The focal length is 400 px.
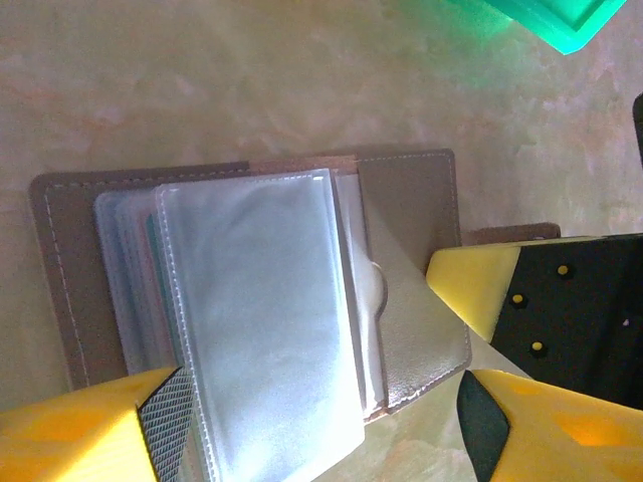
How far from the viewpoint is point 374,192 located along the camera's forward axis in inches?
6.29

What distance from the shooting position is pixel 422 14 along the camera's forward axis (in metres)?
0.18

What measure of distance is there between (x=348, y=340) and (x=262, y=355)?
1.44 inches

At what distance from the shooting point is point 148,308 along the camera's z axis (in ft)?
0.35

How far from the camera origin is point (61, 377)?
0.316 ft

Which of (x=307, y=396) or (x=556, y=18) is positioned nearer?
(x=307, y=396)

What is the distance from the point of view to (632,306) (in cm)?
12.3

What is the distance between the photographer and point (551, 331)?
0.432 feet

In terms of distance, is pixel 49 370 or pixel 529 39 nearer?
pixel 49 370

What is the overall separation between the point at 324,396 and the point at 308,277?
3.9 centimetres

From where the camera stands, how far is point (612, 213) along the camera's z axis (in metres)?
0.32

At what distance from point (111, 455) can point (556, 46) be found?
25.0cm

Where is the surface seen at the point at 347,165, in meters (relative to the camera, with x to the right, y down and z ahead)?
(0.010, -0.029, 0.152)

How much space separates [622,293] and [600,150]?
0.24m

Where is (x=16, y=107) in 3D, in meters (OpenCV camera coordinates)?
(-0.072, -0.031, 0.092)

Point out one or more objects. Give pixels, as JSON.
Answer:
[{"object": "clear sleeves", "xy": [261, 311]}]

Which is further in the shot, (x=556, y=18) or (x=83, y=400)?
(x=556, y=18)

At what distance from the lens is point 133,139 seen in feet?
0.35
